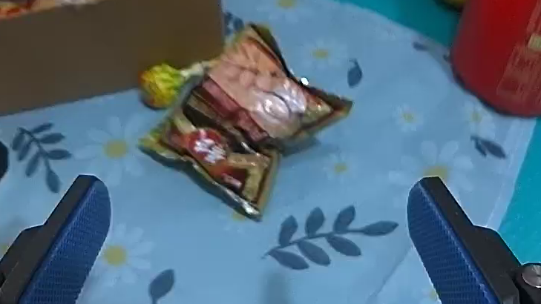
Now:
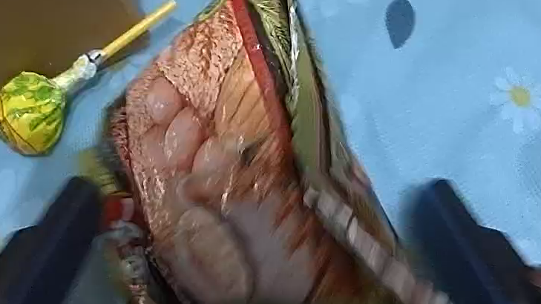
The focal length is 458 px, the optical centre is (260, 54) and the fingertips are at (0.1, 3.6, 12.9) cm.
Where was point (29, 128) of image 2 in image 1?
[166, 90]
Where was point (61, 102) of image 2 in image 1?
[183, 82]
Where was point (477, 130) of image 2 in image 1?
[383, 126]
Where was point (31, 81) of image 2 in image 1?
[168, 68]
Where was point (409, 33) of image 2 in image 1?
[357, 82]
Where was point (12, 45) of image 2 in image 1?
[146, 51]
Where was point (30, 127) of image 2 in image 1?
[166, 90]
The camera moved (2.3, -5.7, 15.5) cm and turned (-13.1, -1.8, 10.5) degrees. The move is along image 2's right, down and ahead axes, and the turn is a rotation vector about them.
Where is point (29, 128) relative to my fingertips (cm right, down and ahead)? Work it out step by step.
In image 1: (166, 90)
Lens distortion: too large to triangulate
Depth by eye ≈ 13.3 cm
Right of the camera ≈ -7.5 cm
Down from the camera ≈ 2.4 cm
From the fingertips = (right, down, depth) - fingertips = (-7.5, 2.4, 13.3) - (0.1, 3.6, 12.9) = (-7.6, -1.2, 0.4) cm
Is that point where the fingertips would close? no
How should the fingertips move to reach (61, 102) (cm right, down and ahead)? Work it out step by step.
In image 1: (183, 82)
Lens distortion: too large to triangulate
Depth by eye ≈ 14.4 cm
Right of the camera ≈ -6.7 cm
Down from the camera ≈ 1.6 cm
From the fingertips = (right, down, depth) - fingertips = (-6.7, 1.6, 14.4) - (0.1, 3.6, 12.9) = (-6.8, -2.0, 1.5) cm
Is that point where the fingertips would close? no
